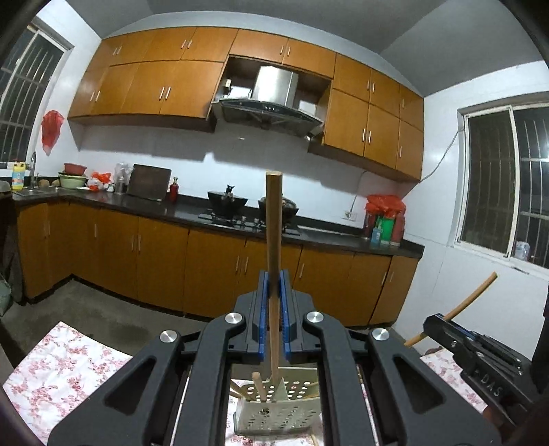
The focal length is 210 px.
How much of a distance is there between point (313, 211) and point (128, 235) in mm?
1604

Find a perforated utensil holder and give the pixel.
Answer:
(275, 412)

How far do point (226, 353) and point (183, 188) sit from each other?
6.379 feet

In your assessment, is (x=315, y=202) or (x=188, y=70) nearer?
(x=188, y=70)

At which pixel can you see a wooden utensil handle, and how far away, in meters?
[273,220], 0.091 meters

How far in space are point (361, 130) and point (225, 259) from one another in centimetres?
150.6

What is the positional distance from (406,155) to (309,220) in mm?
1175

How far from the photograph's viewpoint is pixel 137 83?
1.235 m

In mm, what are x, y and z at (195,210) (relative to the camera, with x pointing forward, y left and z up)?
(1617, 625, 98)

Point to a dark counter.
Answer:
[329,237]

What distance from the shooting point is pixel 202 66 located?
1305mm

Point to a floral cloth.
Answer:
[69,371]

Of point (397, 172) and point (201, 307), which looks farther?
point (397, 172)

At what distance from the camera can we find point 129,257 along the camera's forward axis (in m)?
1.257

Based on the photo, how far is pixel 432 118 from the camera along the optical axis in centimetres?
153.3

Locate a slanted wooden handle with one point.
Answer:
[475, 295]

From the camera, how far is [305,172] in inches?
76.51

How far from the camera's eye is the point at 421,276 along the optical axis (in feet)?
5.104

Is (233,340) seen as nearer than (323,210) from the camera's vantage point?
Yes

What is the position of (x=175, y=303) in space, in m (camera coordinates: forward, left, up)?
(1.360, 0.725, -0.597)

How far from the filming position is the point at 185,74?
4.252ft

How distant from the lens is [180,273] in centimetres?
133.0
